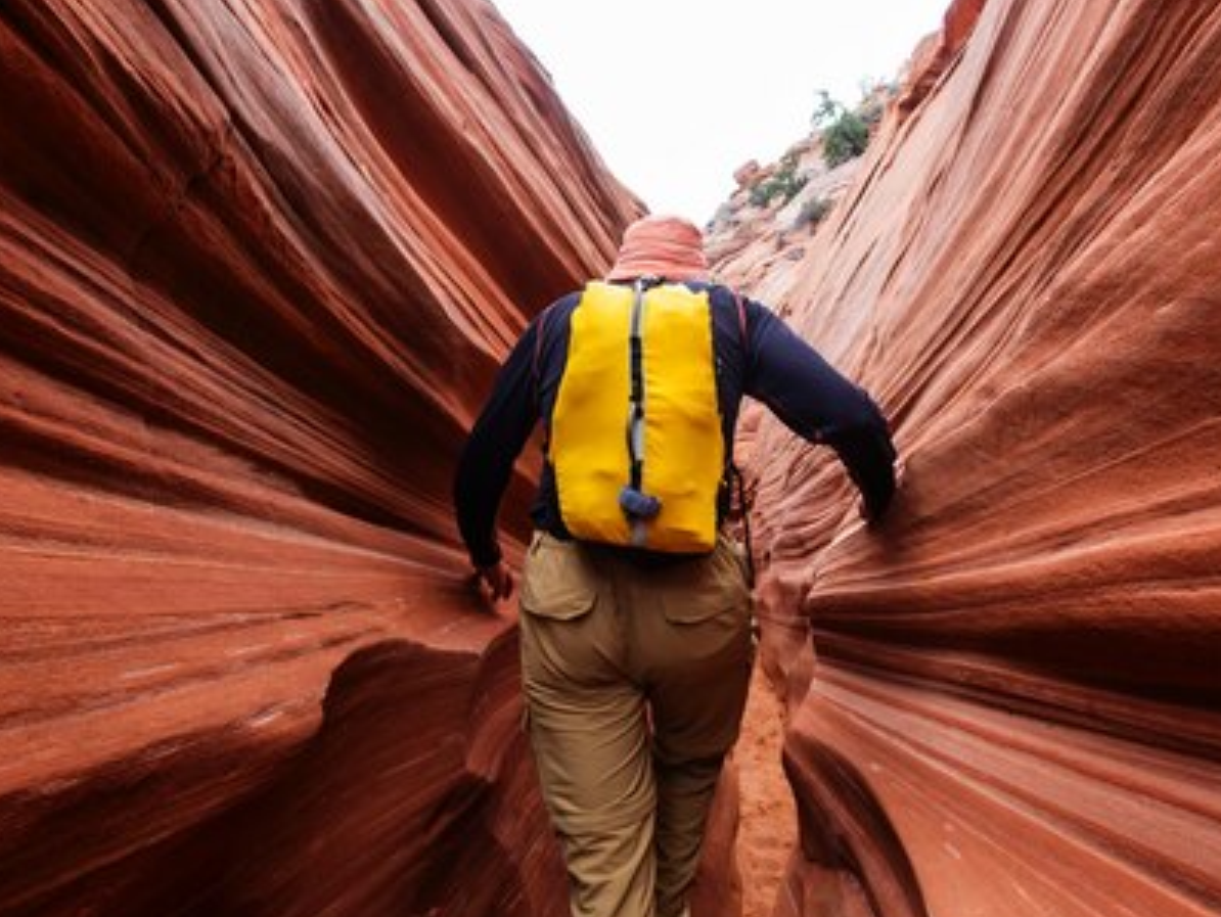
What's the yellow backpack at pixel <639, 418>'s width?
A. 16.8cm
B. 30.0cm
B
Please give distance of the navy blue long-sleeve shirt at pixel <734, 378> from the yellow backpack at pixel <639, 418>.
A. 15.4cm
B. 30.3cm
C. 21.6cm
C
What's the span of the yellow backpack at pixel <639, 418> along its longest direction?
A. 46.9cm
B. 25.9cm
A
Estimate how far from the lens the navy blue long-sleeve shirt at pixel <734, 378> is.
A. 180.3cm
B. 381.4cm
A
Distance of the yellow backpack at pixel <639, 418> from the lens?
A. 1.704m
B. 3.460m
A
